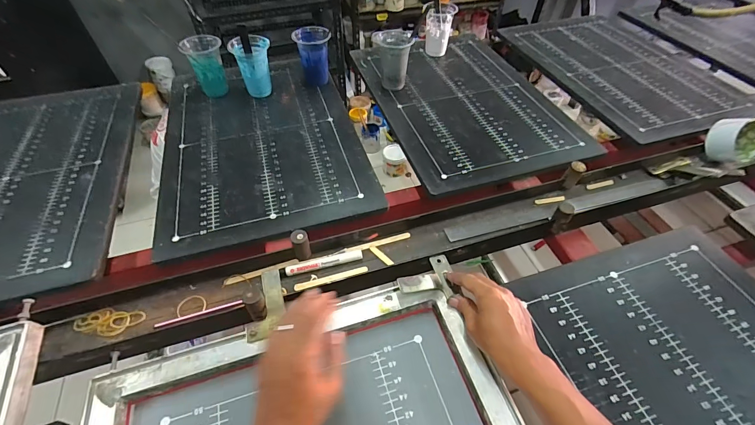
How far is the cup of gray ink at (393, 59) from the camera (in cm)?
85.0
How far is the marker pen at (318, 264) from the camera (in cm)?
53.5
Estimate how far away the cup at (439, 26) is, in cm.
96.1
